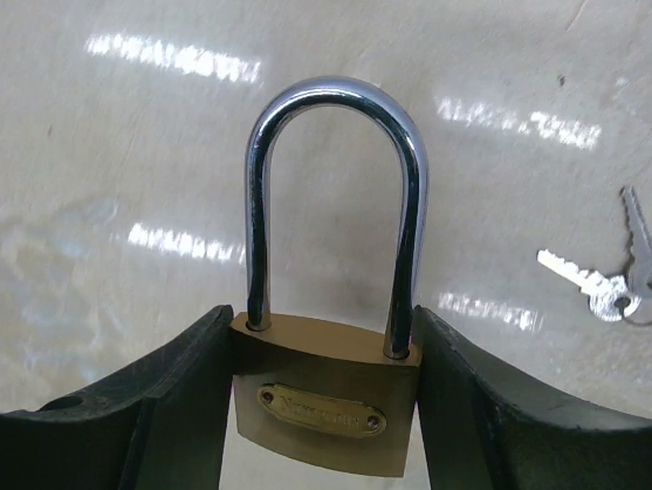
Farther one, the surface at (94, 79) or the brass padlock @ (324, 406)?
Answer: The surface at (94, 79).
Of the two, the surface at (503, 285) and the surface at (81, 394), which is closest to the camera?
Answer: The surface at (81, 394).
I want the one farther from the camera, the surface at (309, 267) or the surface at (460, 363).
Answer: The surface at (309, 267).
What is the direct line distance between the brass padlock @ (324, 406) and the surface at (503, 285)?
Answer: Approx. 4.0 in.
